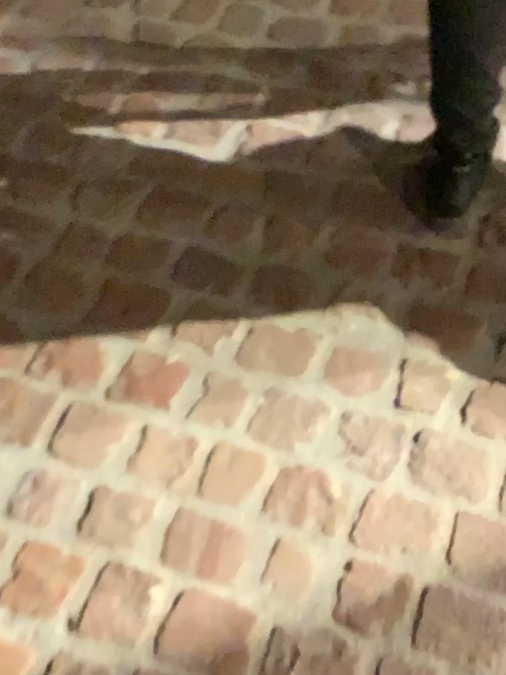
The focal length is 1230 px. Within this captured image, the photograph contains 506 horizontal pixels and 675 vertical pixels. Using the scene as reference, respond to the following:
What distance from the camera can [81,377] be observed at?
166 centimetres

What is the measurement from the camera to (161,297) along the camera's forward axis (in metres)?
1.75

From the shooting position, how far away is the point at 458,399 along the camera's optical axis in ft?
5.32

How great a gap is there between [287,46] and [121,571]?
42.8 inches

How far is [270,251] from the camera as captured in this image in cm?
181

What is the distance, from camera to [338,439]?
1.58m

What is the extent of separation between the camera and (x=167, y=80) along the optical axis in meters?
2.11

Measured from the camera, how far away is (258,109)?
80.5 inches

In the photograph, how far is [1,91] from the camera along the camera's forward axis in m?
2.09

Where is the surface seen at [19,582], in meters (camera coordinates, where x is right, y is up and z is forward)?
(-0.28, -0.29, 1.45)

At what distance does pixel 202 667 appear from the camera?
1.37m

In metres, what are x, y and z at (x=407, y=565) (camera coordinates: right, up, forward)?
(0.18, -0.27, 1.46)

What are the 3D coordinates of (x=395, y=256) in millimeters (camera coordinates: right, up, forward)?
(208, 118, 1797)
